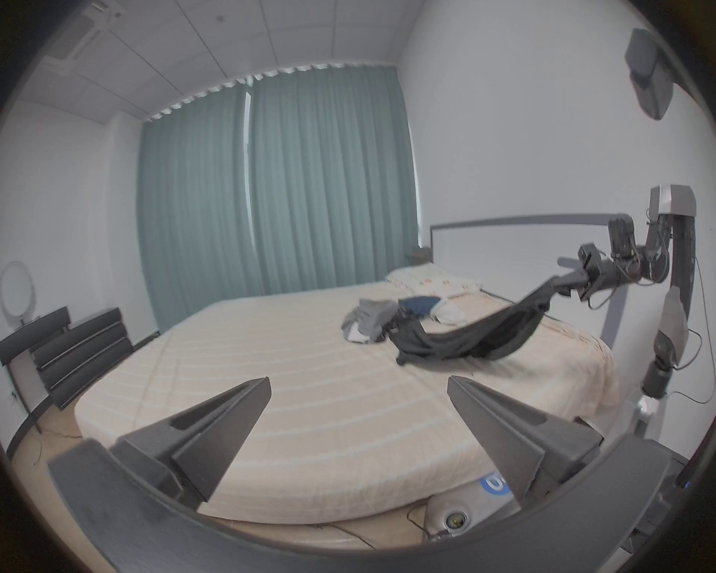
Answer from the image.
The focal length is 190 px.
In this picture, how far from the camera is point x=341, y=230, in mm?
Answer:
Approx. 1841 mm
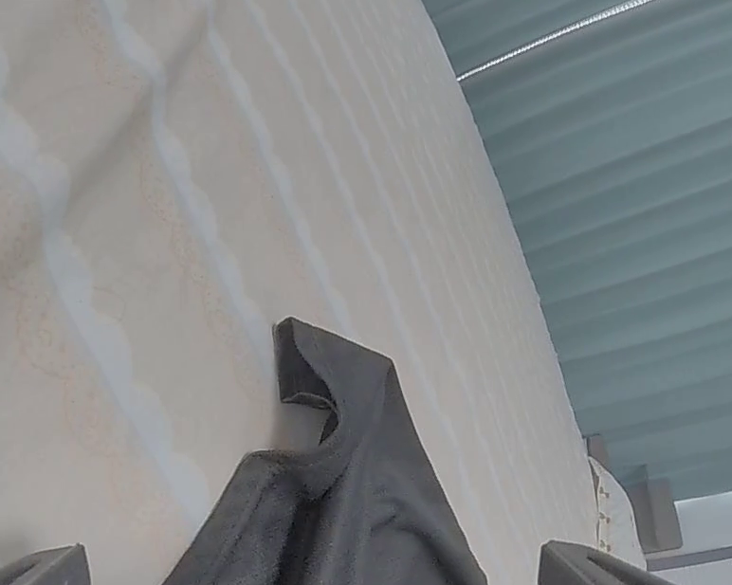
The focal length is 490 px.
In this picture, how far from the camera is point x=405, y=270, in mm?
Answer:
Approx. 407 mm
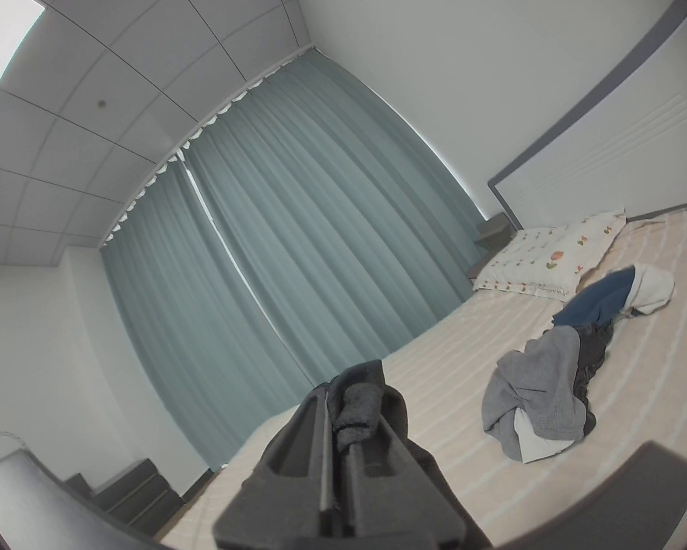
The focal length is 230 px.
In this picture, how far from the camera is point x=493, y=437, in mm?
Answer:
Approx. 351 mm
